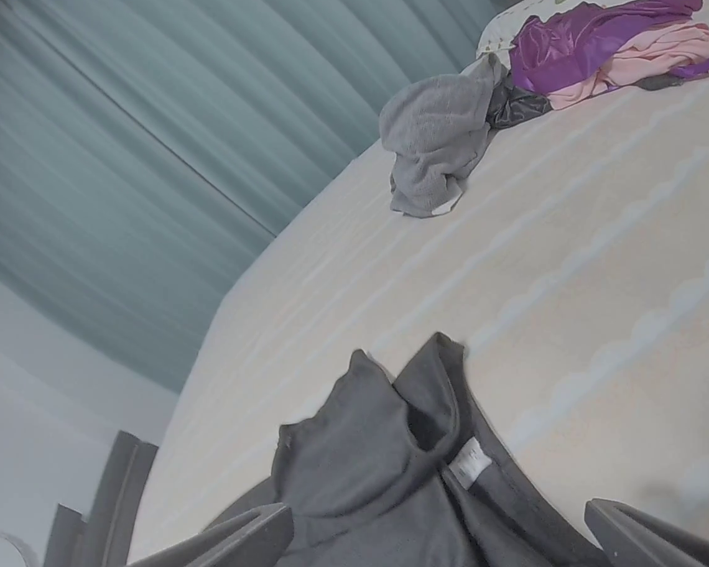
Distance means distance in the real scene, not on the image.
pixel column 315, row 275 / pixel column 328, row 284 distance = 8.5 centimetres
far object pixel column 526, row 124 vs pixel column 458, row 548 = Pixel column 526, row 124
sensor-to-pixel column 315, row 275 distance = 59.2 centimetres
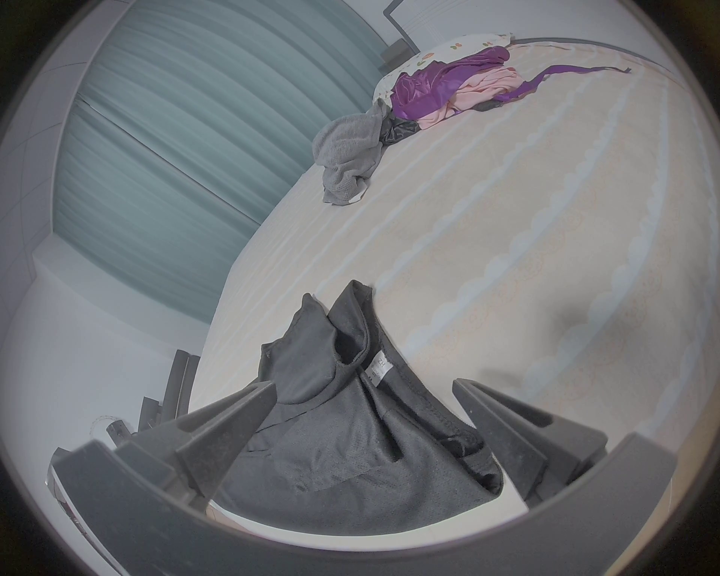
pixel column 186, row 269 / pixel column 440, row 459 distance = 231.8 centimetres
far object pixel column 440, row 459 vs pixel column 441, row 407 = Pixel column 441, row 407
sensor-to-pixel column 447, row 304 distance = 14.6 centimetres
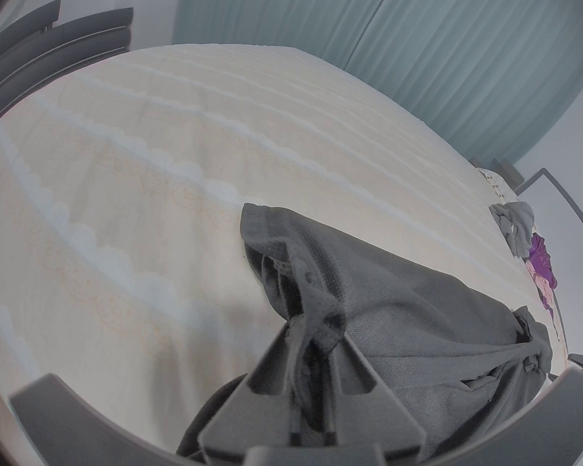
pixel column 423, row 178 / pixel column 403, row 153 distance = 6.4 centimetres
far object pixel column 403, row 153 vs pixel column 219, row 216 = Pixel column 403, row 153
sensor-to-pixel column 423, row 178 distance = 27.6 centimetres
